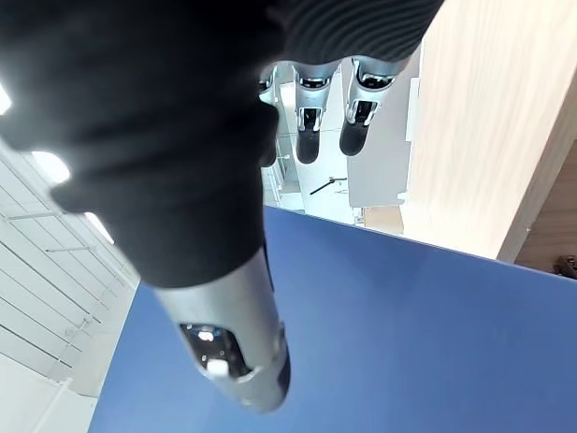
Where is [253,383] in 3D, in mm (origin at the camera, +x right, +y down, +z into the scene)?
(-9, 42, 68)

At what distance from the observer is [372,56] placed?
3.72 inches

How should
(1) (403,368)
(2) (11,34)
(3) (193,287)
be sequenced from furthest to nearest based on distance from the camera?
(1) (403,368) > (3) (193,287) > (2) (11,34)

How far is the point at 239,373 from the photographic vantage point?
0.065 meters

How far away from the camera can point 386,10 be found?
0.073 meters

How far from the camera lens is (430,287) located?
0.178m

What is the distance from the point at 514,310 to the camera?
16.1 cm

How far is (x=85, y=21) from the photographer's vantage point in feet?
0.114

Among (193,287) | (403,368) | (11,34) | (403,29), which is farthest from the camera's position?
(403,368)

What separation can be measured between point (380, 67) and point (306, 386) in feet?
0.579

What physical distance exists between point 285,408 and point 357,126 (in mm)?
180

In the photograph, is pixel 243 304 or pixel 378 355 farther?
pixel 378 355

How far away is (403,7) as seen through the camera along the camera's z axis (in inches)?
2.87

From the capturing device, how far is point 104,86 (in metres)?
0.038

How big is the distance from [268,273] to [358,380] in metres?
0.136

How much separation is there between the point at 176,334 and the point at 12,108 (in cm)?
20.4

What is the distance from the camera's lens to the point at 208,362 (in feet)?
0.208

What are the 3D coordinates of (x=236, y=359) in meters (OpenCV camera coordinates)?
(-0.012, 0.033, 0.064)

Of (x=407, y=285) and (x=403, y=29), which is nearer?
(x=403, y=29)

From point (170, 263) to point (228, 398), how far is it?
16.8 centimetres

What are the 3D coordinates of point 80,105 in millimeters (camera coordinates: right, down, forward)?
(-29, -16, 39)

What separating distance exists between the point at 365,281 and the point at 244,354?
0.462 feet

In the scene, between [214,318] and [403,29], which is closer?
[214,318]
